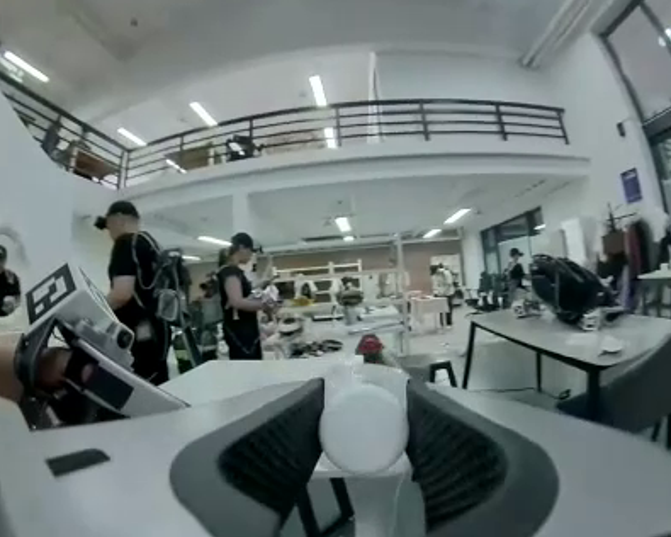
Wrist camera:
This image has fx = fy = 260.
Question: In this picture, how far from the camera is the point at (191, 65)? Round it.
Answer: 363 cm

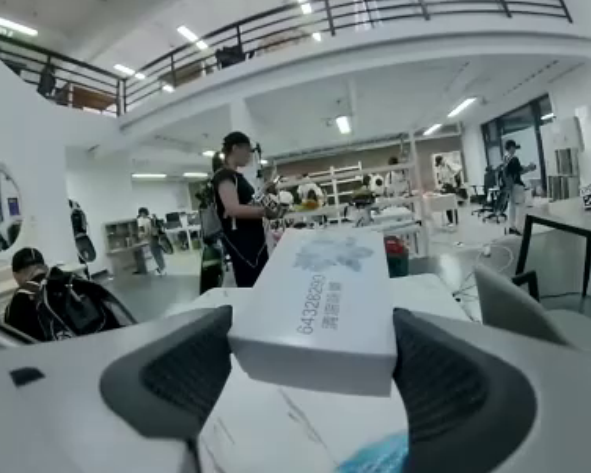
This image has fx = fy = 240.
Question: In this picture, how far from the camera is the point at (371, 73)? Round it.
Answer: 247 cm

